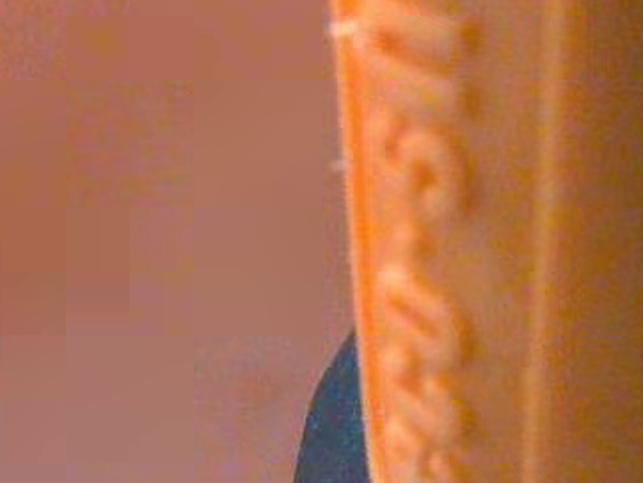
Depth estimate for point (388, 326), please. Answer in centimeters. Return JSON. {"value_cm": 7}
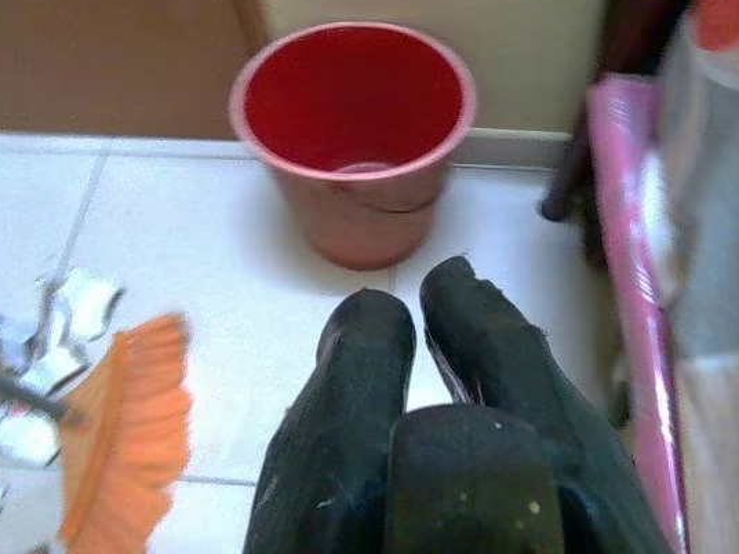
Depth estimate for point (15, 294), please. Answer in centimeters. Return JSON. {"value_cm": 86}
